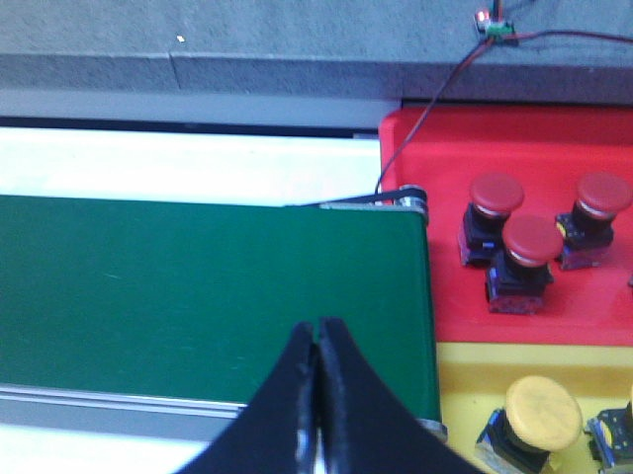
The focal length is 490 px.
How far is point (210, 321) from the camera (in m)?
0.30
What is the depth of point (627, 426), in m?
0.27
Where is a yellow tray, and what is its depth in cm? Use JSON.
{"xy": [478, 372], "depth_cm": 32.1}
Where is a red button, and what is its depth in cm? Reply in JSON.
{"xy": [496, 192], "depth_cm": 35.1}
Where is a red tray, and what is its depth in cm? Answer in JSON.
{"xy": [546, 145], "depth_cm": 48.9}
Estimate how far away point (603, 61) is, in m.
0.42
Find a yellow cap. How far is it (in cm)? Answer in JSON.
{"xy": [544, 415], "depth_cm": 24.7}
